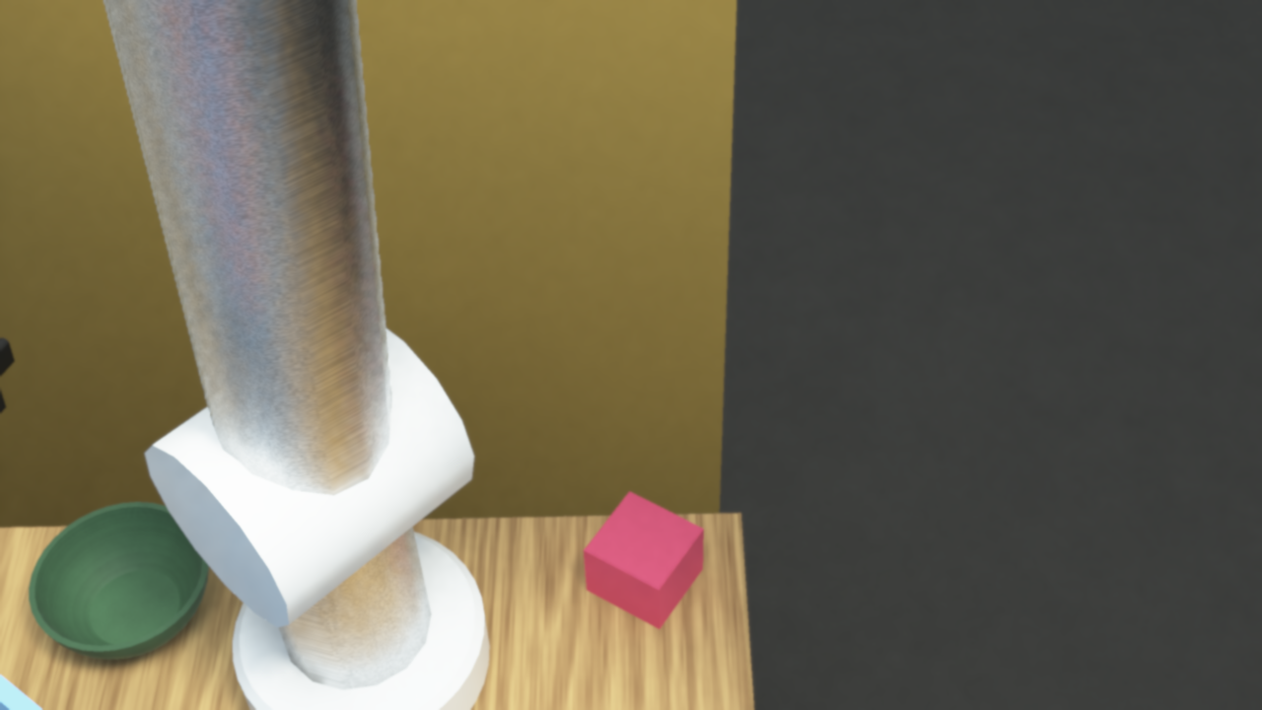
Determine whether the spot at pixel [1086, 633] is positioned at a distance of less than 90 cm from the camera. no
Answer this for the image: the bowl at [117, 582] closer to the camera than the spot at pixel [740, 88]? yes
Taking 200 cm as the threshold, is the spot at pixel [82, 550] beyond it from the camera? no
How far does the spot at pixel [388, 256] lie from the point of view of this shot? 110.0 cm
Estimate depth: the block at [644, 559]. 76.3 cm
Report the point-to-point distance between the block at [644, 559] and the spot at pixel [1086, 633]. 113.6 cm
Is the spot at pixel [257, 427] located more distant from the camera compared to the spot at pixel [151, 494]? no
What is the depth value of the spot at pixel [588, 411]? 122.9 cm
